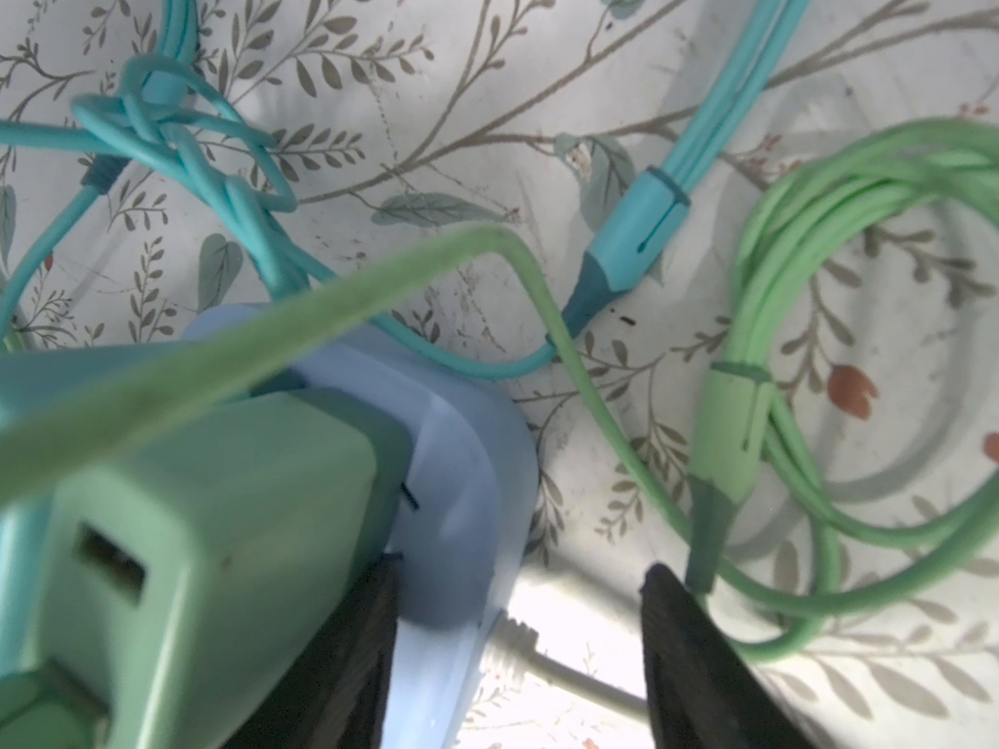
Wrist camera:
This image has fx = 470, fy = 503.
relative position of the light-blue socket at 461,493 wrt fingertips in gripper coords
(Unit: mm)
10 millimeters to the left / 19 millimeters up / 5 millimeters forward
